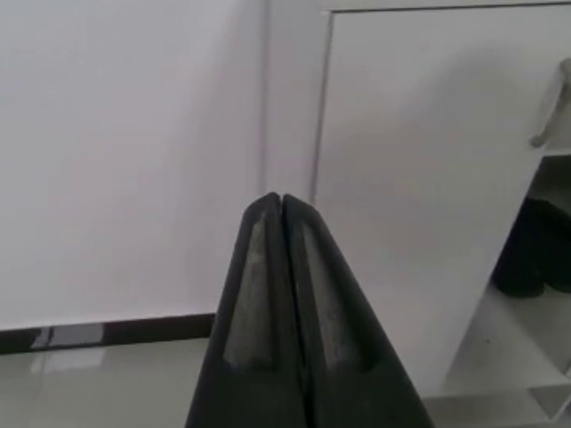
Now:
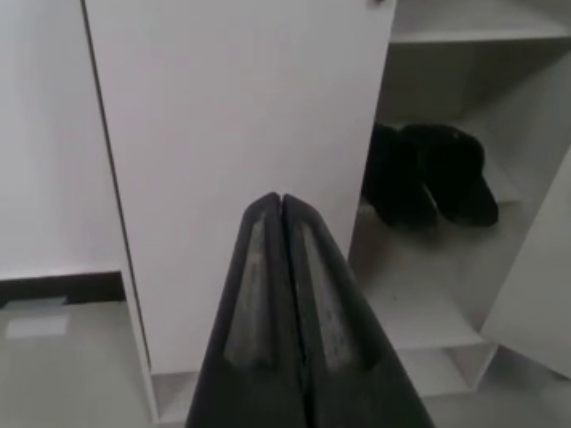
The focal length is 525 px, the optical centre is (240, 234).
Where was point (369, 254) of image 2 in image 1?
hidden
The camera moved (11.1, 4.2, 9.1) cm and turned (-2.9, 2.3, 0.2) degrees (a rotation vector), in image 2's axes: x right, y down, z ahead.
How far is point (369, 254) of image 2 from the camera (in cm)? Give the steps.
Same point in image 1: hidden, so can't triangulate
Estimated depth ≈ 75.3 cm
